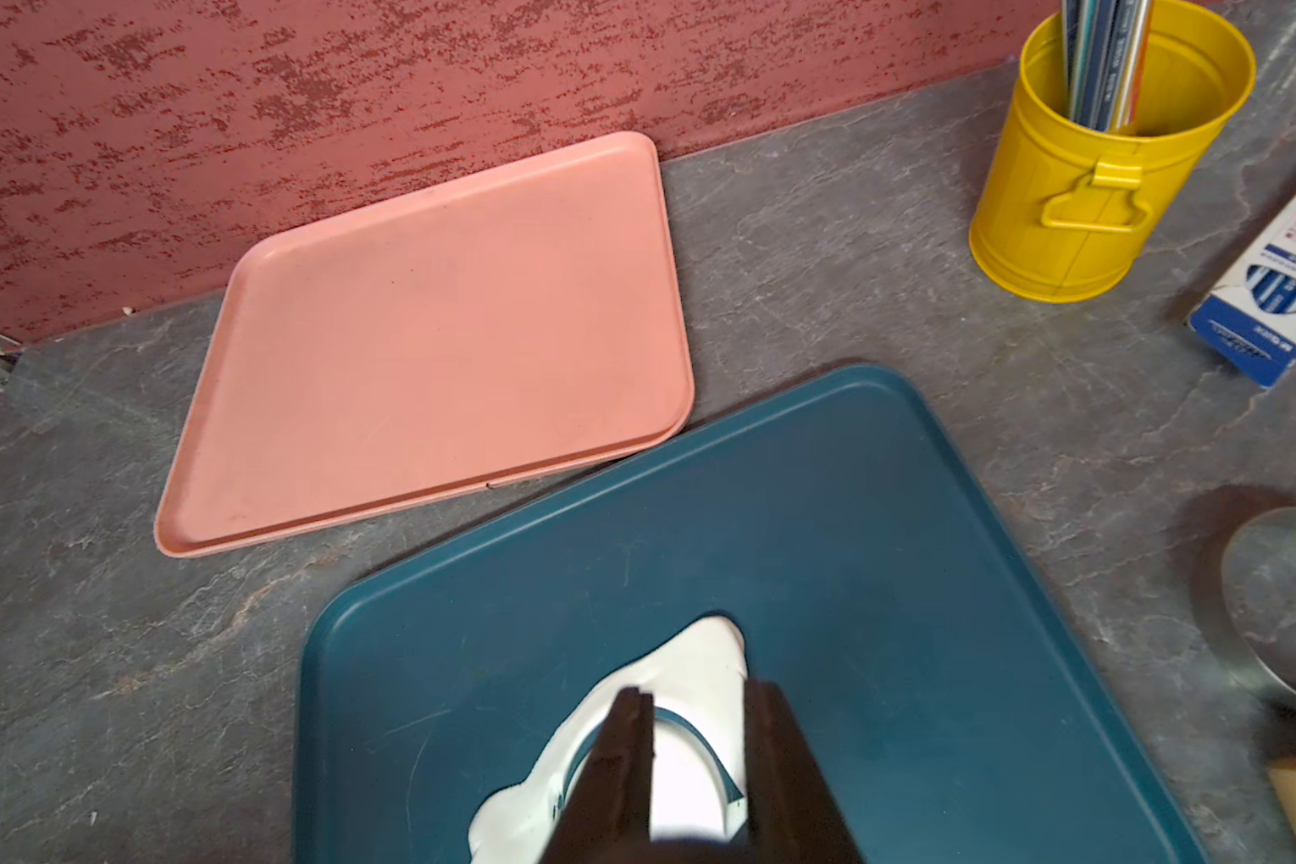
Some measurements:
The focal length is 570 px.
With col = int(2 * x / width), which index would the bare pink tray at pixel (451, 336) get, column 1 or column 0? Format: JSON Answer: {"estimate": "column 0"}
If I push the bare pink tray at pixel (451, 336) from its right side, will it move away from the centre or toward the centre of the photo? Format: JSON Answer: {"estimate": "away from the centre"}
